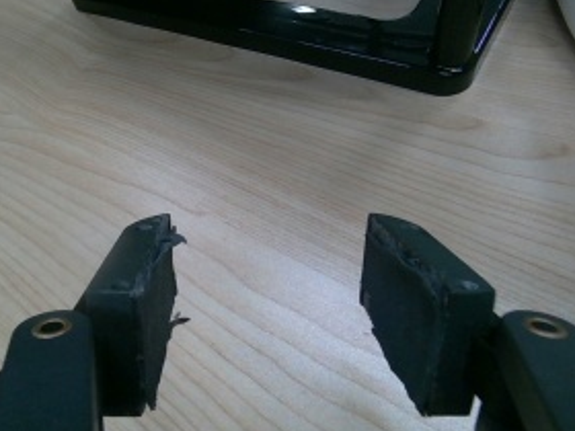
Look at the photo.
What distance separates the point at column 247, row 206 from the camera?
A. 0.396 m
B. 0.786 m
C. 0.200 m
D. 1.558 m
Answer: C
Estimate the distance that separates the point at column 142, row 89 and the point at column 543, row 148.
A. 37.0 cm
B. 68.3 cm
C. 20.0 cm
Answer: C
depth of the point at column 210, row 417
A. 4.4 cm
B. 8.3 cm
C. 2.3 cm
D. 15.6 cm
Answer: D
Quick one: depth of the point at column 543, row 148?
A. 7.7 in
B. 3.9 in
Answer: A
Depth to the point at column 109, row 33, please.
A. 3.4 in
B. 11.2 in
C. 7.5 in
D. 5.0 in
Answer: B
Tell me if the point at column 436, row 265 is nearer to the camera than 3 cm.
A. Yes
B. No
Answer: B
